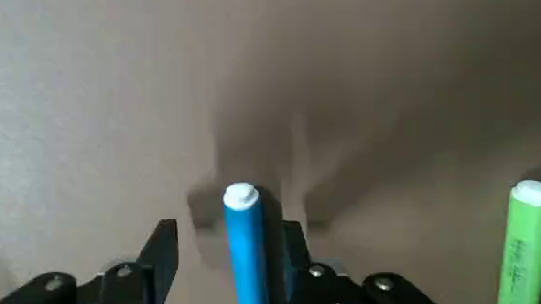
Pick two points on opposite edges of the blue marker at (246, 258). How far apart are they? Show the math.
Physical size ≈ 1.4 cm
Edge pixels: (231, 260), (264, 256)
Size in pixels = √((264 - 231)² + (260 - 256)²) = 33 px
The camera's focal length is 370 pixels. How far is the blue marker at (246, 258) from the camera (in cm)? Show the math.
Depth = focal length × physical size / size in pixels = 370 × 1.4 / 33 = 15.7 cm
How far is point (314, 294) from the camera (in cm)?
9.4
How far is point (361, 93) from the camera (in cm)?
14.7
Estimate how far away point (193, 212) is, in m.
0.162
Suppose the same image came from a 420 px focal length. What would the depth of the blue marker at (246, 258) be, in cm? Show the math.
Depth = focal length × physical size / size in pixels = 420 × 1.4 / 33 = 17.8 cm
